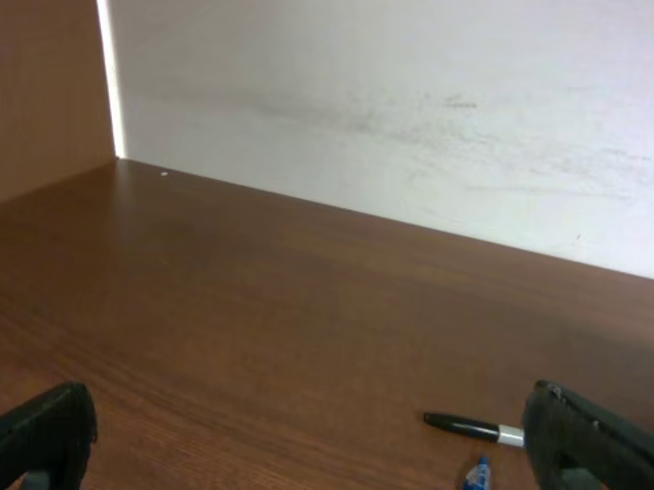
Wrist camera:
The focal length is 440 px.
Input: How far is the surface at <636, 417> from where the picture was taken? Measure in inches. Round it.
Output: 14 inches
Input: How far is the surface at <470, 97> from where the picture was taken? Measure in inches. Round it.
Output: 21 inches
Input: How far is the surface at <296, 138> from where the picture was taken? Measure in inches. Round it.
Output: 25 inches
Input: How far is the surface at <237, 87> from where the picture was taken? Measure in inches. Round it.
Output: 25 inches
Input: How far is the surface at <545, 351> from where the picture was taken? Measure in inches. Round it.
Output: 16 inches
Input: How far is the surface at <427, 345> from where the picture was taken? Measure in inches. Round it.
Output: 16 inches
